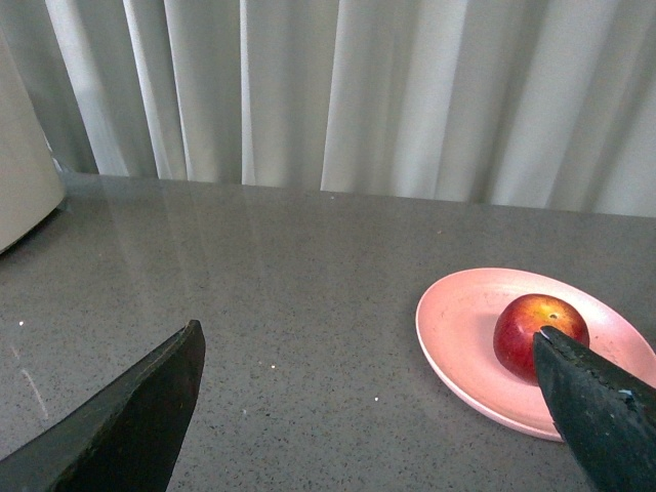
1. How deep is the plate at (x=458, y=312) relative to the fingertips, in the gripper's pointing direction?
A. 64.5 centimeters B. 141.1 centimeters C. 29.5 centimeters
C. 29.5 centimeters
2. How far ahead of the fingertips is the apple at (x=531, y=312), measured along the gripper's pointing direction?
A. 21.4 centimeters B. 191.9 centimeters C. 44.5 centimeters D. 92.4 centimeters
A. 21.4 centimeters
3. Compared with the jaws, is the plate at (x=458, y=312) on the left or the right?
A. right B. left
A. right
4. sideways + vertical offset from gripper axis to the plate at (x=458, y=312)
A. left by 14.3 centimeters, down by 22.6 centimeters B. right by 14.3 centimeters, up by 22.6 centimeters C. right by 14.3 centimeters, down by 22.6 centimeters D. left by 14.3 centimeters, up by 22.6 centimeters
C. right by 14.3 centimeters, down by 22.6 centimeters
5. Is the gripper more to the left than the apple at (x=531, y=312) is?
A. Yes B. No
A. Yes
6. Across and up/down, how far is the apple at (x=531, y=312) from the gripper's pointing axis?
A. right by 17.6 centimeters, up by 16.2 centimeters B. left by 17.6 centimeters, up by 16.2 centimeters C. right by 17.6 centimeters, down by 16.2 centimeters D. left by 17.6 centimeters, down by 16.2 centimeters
C. right by 17.6 centimeters, down by 16.2 centimeters
